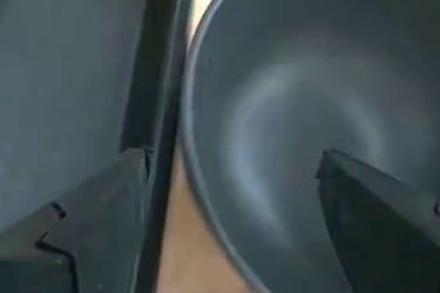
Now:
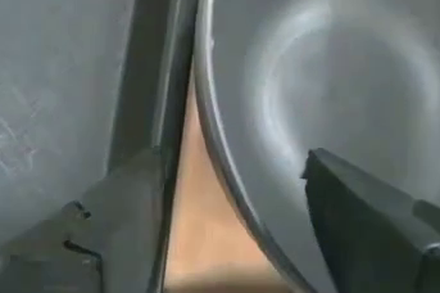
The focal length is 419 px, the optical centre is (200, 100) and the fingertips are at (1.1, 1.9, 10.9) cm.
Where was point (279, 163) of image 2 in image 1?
[250, 206]
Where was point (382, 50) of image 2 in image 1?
[340, 111]
